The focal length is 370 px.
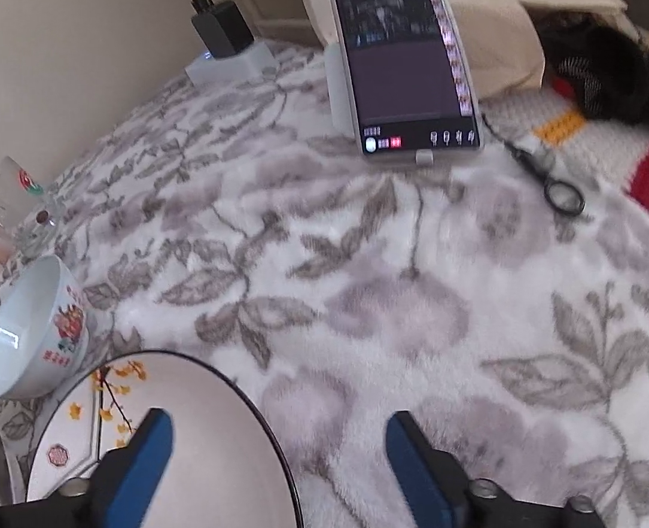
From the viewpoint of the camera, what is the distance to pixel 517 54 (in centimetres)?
21.1

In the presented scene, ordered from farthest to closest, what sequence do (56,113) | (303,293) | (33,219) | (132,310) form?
1. (56,113)
2. (33,219)
3. (132,310)
4. (303,293)

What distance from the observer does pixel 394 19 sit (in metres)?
0.196

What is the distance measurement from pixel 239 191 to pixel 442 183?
0.137 m

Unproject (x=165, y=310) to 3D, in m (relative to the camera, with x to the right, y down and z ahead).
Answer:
(-0.098, 0.028, 0.210)

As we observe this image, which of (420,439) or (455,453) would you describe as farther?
(455,453)

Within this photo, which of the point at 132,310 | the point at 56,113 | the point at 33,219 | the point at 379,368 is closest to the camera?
the point at 379,368

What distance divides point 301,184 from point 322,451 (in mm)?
161

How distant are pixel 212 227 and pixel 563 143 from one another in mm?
244

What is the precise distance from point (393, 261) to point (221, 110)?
27.3 centimetres

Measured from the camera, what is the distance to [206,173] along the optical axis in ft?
0.931

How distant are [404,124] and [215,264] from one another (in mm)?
142

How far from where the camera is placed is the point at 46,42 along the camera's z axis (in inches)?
14.71

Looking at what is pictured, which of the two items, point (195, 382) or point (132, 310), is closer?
point (195, 382)

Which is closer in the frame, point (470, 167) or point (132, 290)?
point (470, 167)

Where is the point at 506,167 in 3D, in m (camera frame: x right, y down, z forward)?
(0.106, -0.059, 0.191)

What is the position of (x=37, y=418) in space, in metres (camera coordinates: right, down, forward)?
(-0.221, 0.113, 0.201)

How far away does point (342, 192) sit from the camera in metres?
0.217

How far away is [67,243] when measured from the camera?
0.310 m

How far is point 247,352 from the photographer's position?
0.177 metres

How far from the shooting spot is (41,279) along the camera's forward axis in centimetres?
22.4

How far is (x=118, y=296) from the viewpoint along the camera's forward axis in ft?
0.772

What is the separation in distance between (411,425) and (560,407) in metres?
0.076
